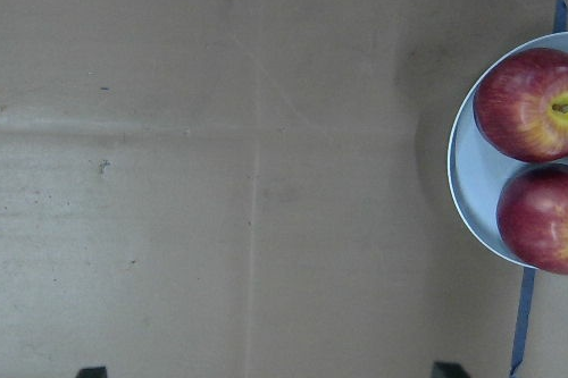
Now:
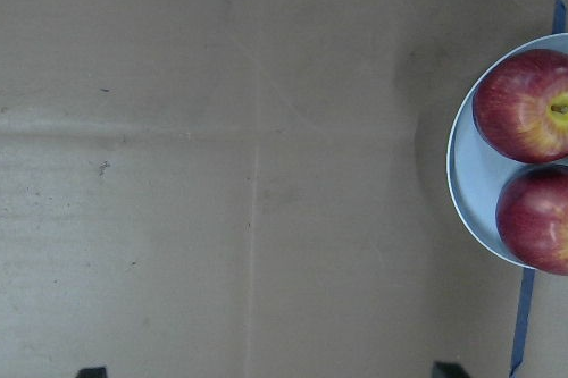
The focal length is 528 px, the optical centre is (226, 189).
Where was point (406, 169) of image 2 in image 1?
[406, 168]
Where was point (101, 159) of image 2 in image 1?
[101, 158]
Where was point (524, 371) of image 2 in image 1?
[524, 370]
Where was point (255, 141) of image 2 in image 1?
[255, 140]
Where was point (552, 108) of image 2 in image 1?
[553, 107]
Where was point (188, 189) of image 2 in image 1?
[188, 187]
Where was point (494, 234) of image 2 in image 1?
[495, 233]
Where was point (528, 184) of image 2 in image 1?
[529, 183]
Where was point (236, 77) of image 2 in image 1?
[237, 76]
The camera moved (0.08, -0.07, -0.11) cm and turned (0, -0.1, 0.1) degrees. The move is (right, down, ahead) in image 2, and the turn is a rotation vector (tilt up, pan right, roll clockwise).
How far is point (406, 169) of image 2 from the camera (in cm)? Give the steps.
Match in image 1: (406, 168)
Lens distortion: small
With the camera's turn undone = (406, 168) rotated by (0, 0.1, -0.1) degrees = (407, 168)
Disparity in x = 407 - 406 = 1 px, too small to triangulate
Depth by eye: about 42.1 cm
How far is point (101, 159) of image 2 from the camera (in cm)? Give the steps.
Match in image 1: (101, 158)
Lens distortion: small
With the camera's turn undone = (101, 158) rotated by (0, 0.1, -0.1) degrees = (102, 158)
Disparity in x = 102 - 101 = 1 px, too small to triangulate
Depth by eye: about 41.8 cm
